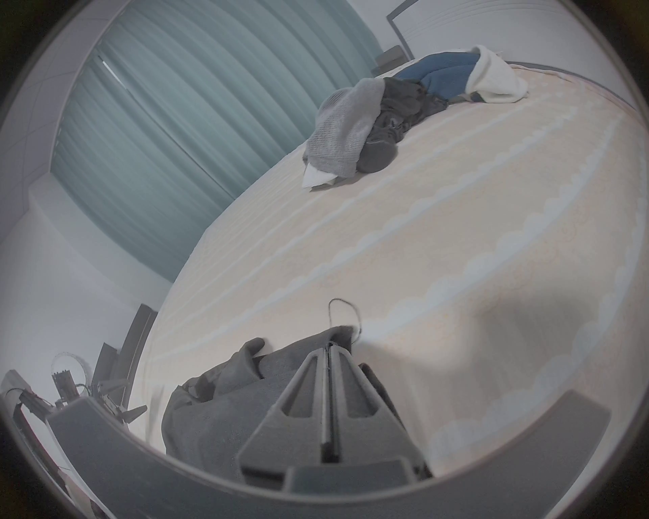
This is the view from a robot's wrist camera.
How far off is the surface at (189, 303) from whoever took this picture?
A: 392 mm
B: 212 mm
A

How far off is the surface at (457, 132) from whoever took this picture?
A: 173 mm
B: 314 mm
A

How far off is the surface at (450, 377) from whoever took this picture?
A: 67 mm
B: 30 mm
A

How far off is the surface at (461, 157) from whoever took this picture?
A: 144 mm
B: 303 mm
A

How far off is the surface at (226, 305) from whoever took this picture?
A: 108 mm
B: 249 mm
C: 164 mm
B

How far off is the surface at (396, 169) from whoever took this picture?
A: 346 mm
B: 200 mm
B

